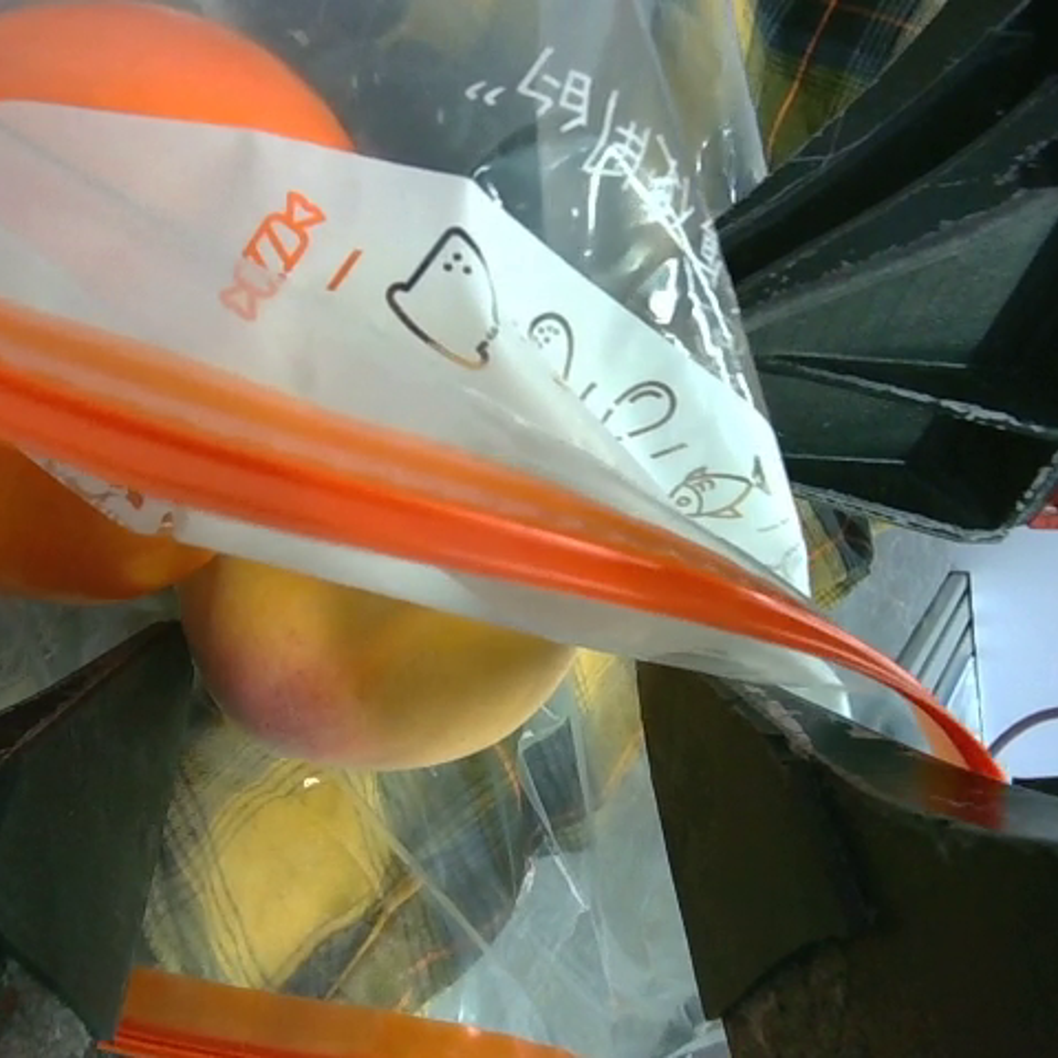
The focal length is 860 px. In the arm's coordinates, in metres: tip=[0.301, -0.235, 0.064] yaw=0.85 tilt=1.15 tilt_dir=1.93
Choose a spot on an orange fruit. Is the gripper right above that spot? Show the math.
Orange fruit: pixel (102, 67)
Spot straight below the gripper: (409, 638)
Error right in the image ≈ -0.064 m
Error up in the image ≈ 0.069 m
Image right, in the arm's axes = (cos(yaw), sin(yaw)) = (cos(0.85), sin(0.85)) = (0.660, 0.751)
Image up, in the arm's axes = (-sin(yaw), cos(yaw)) = (-0.751, 0.660)
Move = error right × image right + error up × image up = -0.064 × (0.660, 0.751) + 0.069 × (-0.751, 0.660) = (-0.094, -0.003) m
Goal = tip + move = (0.301, -0.235) + (-0.094, -0.003) = (0.207, -0.238) m
Length of the move = √((-0.094)² + (-0.003)²) = 0.094 m
Lined up (within 0.02 m)? 0.094 ≥ 0.02, so no
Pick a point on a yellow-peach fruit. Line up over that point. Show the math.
Yellow-peach fruit: pixel (366, 662)
Spot straight below the gripper: (409, 638)
Error right in the image ≈ -0.022 m
Error up in the image ≈ -0.002 m
Image right, in the arm's axes = (cos(yaw), sin(yaw)) = (cos(0.85), sin(0.85)) = (0.660, 0.751)
Image up, in the arm's axes = (-sin(yaw), cos(yaw)) = (-0.751, 0.660)
Move = error right × image right + error up × image up = -0.022 × (0.660, 0.751) + (-0.002) × (-0.751, 0.660) = (-0.013, -0.018) m
Goal = tip + move = (0.301, -0.235) + (-0.013, -0.018) = (0.288, -0.253) m
Length of the move = √((-0.013)² + (-0.018)²) = 0.022 m
Lined up before moving (within 0.02 m)? 0.022 ≥ 0.02, so no
